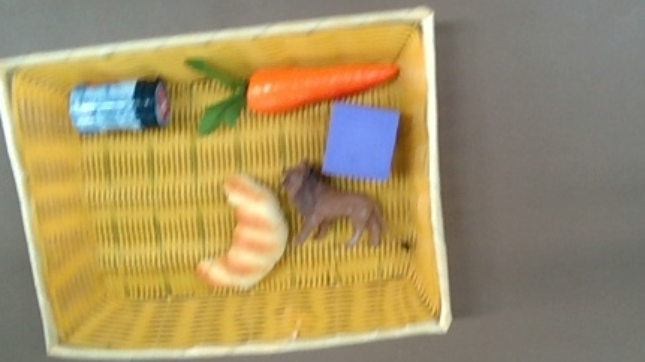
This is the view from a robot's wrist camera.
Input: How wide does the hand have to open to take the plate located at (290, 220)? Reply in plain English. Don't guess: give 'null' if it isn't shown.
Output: null
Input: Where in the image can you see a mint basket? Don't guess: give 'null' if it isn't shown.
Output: null
